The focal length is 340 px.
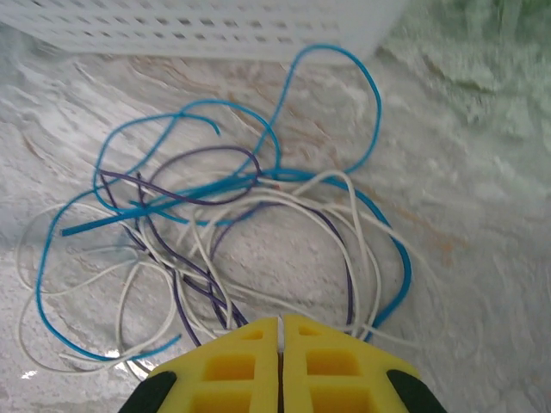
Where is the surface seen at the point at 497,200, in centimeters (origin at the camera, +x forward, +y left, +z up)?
(15.0, -9.9, 0.3)

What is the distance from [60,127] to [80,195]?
4.8 cm

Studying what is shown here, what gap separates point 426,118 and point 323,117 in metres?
0.05

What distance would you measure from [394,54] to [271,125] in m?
0.07

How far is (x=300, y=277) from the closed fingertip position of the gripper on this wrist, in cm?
6.6

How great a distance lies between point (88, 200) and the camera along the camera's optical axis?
18.9cm

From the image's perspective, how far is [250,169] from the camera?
6.89 inches

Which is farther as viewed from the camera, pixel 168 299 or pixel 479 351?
pixel 168 299

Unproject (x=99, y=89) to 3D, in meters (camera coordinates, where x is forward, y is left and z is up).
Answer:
(0.205, 0.109, 0.073)

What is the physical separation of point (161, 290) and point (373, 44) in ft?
0.51

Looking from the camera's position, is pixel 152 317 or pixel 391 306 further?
pixel 152 317

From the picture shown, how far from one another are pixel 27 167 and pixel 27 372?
0.12 metres

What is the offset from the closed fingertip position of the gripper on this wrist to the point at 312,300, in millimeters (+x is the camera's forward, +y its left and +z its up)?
(62, -15, -8)

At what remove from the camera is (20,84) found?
217mm

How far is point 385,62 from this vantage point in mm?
174

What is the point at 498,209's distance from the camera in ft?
0.49

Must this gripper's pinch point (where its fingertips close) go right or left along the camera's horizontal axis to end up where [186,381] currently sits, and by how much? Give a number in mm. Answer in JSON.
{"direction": "left", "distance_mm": 17}

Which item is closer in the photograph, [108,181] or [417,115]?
[417,115]

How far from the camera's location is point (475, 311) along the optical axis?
0.14m

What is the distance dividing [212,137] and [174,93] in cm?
3.9

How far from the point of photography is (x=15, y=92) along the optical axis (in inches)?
8.55

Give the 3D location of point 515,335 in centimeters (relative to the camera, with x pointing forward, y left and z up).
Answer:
(13.7, -9.9, -5.3)

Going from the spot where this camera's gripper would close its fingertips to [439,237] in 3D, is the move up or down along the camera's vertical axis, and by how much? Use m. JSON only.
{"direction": "up", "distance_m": 0.021}

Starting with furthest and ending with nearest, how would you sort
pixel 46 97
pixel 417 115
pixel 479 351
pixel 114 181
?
1. pixel 46 97
2. pixel 114 181
3. pixel 417 115
4. pixel 479 351

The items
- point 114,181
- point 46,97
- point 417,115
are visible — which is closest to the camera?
point 417,115

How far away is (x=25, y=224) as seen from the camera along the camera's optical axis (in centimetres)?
19.4

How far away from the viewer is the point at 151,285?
171 millimetres
